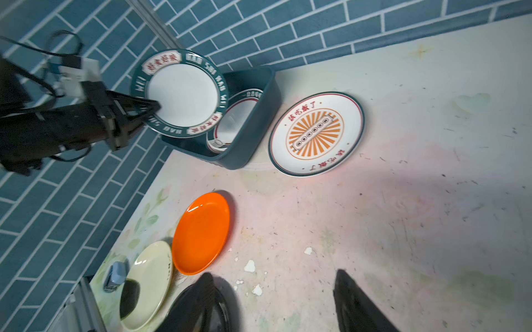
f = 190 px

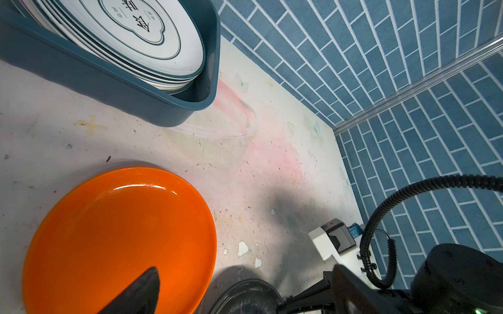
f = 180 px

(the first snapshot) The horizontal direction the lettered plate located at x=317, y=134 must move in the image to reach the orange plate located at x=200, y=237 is left.
